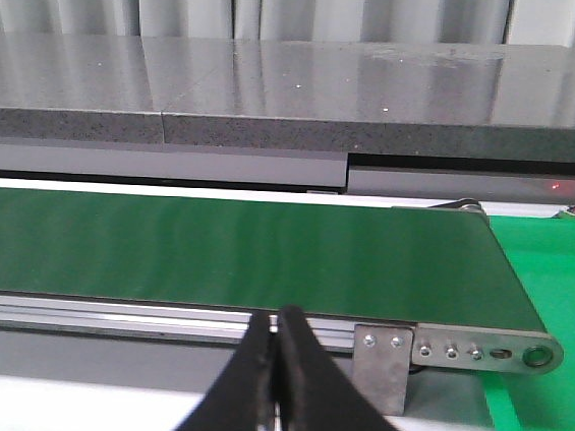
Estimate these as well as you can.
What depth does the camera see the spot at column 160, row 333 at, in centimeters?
32.3cm

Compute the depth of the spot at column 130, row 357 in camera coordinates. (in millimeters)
368mm

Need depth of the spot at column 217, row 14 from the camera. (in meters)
1.171m

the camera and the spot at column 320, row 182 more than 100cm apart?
no

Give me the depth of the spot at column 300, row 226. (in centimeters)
40.1cm

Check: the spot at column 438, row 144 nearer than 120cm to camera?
yes

